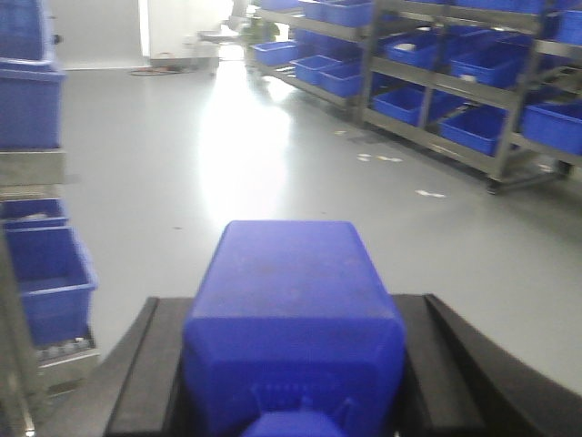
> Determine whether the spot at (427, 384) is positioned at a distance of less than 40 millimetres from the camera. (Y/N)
N.
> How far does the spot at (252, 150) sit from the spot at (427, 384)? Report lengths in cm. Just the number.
290.8
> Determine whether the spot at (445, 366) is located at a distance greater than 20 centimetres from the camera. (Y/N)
N.
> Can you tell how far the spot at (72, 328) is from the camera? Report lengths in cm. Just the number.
123.2
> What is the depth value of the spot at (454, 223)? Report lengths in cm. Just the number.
231.4
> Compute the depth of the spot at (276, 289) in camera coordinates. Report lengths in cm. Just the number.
9.3
